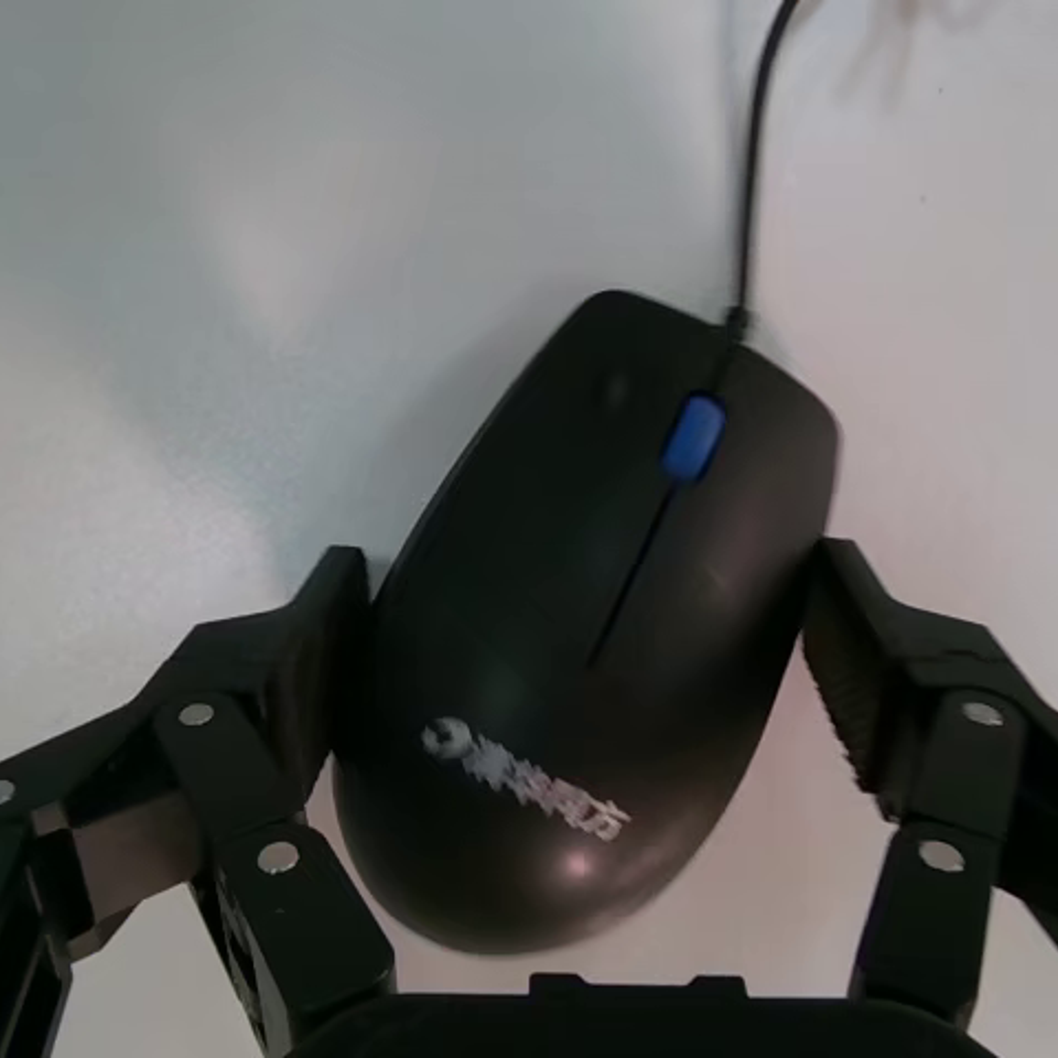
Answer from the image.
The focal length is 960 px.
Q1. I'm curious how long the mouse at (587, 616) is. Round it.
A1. 10cm.

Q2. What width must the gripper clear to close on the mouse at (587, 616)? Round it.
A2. 6cm.

